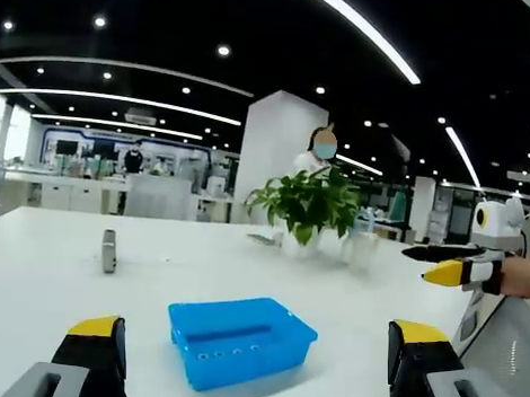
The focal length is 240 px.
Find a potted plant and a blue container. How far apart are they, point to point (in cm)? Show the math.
Potted plant: pixel (315, 201), depth ≈ 73.3 cm
Blue container: pixel (231, 342), depth ≈ 29.9 cm
Gap in the image plane ≈ 29.9 cm
Depth gap = 73.3 − 29.9 = 43.4 cm
Distance = √(gap in the image plane² + depth gap²) = √(29.9² + 43.4²) = 52.7 cm
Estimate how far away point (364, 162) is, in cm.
442.3
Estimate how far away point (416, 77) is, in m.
1.600
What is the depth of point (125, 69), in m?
2.819
